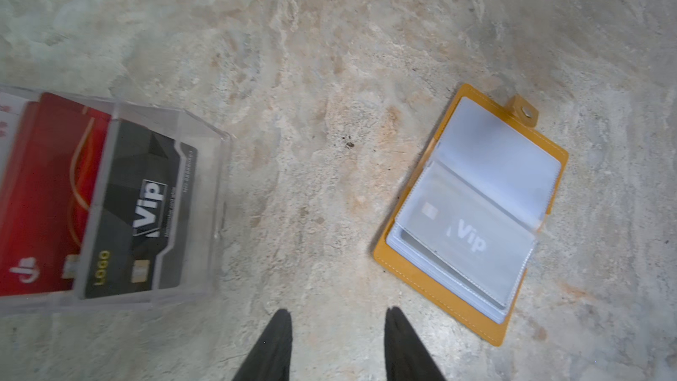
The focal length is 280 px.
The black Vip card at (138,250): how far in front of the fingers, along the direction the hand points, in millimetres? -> about 60 mm
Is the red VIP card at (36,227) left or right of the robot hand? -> left
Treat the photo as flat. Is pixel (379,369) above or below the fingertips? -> below
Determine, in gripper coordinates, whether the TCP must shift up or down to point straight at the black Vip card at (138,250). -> down
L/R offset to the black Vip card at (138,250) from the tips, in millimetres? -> left by 108 mm
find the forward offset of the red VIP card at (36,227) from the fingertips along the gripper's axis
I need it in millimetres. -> about 49 mm
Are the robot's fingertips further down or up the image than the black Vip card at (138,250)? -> down
